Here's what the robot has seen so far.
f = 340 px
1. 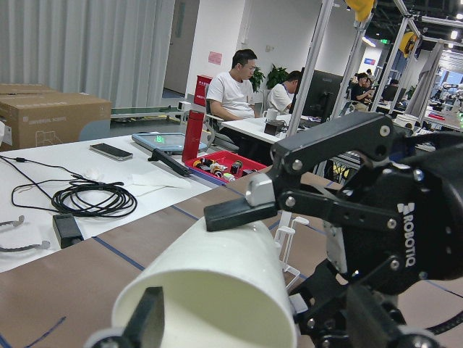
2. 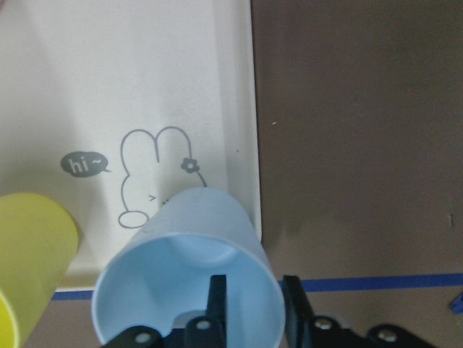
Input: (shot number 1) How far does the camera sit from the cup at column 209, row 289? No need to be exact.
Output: 18 cm
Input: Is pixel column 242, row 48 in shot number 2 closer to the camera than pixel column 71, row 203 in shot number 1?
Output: yes
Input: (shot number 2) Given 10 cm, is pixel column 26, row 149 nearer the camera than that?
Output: no
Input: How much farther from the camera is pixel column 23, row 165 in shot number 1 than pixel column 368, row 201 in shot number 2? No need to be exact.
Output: 88 cm
